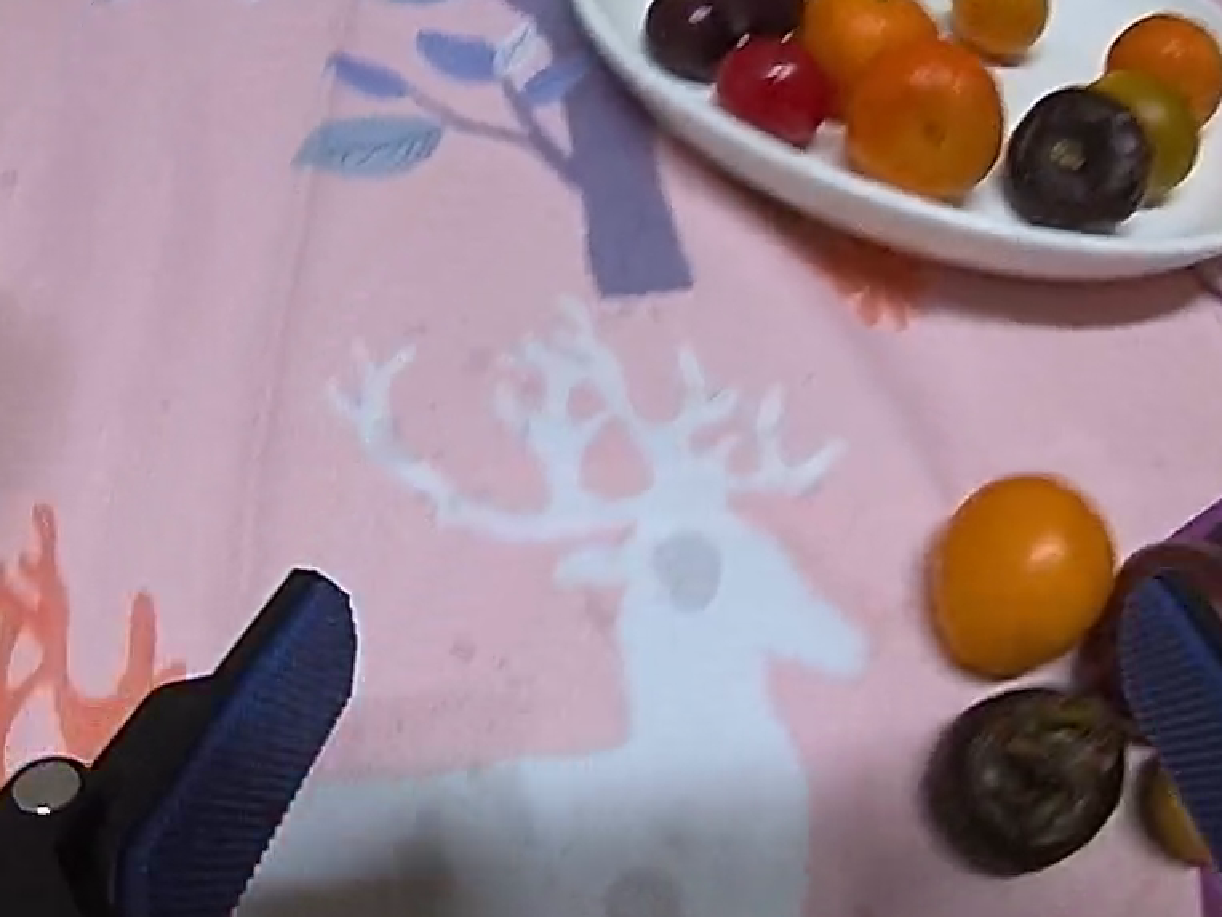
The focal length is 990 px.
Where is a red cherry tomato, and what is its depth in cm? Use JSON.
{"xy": [770, 80], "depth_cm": 25.4}
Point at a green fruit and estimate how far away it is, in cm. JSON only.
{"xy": [1162, 109], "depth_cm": 26.6}
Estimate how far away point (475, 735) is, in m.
0.154
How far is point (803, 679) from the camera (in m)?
0.172
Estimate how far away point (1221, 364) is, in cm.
24.8
